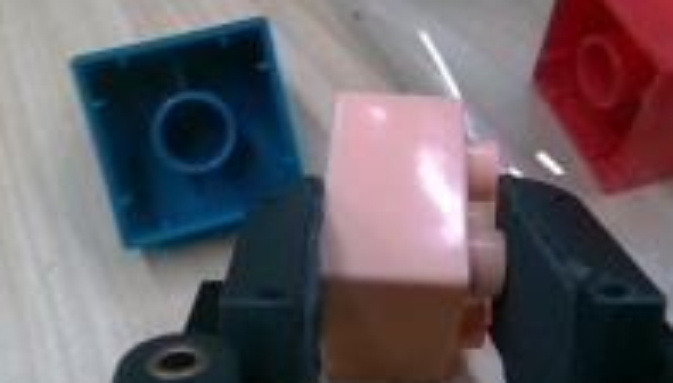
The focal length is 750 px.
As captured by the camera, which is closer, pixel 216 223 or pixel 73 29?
pixel 216 223

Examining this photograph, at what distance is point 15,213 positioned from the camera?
0.135 meters

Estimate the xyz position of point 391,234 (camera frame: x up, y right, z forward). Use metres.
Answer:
(-0.005, 0.006, 0.088)

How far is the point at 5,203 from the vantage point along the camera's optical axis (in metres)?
0.137

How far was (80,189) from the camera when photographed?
0.139 metres

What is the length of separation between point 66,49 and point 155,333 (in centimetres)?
7.3

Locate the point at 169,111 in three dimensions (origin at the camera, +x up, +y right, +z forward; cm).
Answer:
(1.3, -2.7, 12.1)

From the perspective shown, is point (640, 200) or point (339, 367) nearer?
point (339, 367)

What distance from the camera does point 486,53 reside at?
158 mm

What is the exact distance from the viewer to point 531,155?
0.142 meters

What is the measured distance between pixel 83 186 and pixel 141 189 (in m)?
0.022

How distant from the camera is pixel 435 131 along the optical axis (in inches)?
3.85

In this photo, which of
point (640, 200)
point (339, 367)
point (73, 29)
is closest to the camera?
point (339, 367)

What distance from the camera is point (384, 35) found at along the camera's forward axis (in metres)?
0.162

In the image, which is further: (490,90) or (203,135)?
(490,90)

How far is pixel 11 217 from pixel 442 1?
0.101 metres

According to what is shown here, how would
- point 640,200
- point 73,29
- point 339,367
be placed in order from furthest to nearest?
1. point 73,29
2. point 640,200
3. point 339,367

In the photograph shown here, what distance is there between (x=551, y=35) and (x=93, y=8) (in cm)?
10.1

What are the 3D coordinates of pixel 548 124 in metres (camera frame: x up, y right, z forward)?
(0.013, 0.042, 0.146)

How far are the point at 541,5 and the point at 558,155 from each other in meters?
0.044

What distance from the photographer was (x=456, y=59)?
15.7 centimetres

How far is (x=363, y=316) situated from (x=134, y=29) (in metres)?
0.104

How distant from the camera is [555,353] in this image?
76 mm
